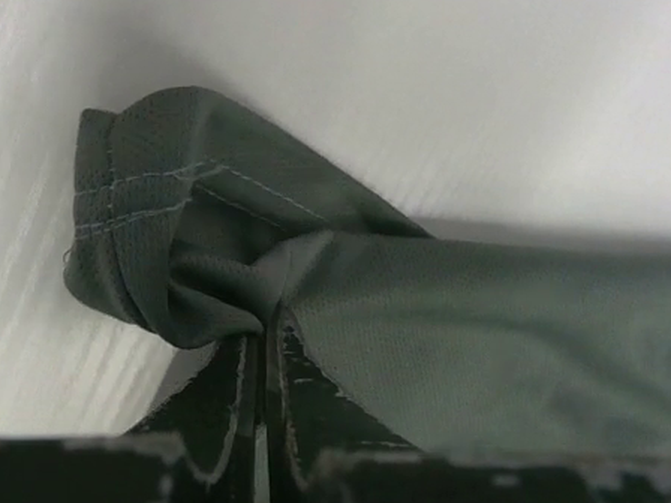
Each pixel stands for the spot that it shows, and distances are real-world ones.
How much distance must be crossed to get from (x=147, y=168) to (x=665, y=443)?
185mm

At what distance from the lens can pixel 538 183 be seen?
180 mm

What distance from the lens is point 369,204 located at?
0.16 metres

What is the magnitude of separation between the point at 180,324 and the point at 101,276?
2.0cm

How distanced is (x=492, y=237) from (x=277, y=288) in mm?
66

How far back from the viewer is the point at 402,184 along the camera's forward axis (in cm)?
16.3

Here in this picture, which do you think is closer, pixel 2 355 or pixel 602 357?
pixel 2 355

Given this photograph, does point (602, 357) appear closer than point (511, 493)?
No

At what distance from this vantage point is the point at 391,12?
144 millimetres

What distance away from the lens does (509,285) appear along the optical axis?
0.18 metres

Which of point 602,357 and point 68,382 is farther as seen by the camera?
point 602,357

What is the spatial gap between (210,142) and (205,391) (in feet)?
0.20

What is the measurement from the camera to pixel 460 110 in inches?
6.36

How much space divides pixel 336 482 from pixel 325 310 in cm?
12.4

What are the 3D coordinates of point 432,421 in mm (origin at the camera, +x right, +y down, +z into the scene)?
(26, 47, 185)

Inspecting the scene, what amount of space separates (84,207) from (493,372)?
0.12m

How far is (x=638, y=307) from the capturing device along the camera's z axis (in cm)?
19.9

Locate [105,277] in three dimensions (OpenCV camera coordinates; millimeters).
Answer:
(-48, 5, 132)

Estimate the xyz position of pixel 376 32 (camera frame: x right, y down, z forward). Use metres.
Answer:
(0.009, -0.049, 0.145)

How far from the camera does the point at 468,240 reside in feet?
0.58

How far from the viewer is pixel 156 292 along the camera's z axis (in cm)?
13.4

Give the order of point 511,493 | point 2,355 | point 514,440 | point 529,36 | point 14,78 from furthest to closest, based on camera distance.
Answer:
1. point 514,440
2. point 529,36
3. point 2,355
4. point 14,78
5. point 511,493

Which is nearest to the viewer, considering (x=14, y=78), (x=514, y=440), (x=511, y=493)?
(x=511, y=493)
